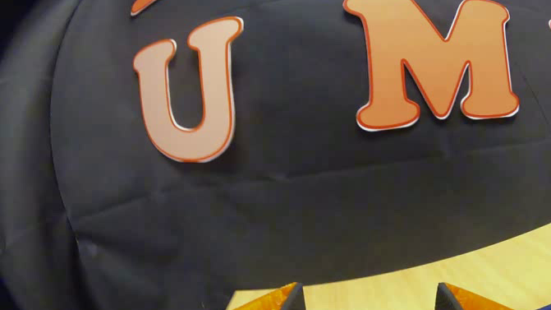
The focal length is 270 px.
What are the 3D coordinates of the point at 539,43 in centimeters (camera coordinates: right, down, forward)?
(56.1, -33.1, 32.0)

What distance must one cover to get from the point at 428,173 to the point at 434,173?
1.5cm

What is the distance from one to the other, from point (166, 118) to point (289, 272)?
1.661ft

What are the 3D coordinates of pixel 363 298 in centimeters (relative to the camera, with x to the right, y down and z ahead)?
(17.4, 37.2, 49.0)

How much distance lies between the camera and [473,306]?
7.9cm

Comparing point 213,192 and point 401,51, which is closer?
point 401,51

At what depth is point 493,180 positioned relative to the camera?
0.425m

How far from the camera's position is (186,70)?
1.735 feet

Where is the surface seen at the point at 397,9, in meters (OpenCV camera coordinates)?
(0.202, -0.330, 0.400)

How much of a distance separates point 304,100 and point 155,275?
0.657m

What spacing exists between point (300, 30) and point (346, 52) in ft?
0.344

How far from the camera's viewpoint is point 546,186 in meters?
0.383

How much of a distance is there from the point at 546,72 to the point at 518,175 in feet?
0.997

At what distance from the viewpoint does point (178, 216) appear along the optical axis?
0.620m

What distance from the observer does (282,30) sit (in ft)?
1.539

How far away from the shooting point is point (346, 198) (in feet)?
1.708

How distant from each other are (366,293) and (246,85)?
0.578 meters

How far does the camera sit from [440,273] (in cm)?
46.6

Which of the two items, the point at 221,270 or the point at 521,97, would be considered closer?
the point at 521,97

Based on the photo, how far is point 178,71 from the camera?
0.534 metres

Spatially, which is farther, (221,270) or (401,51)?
(221,270)
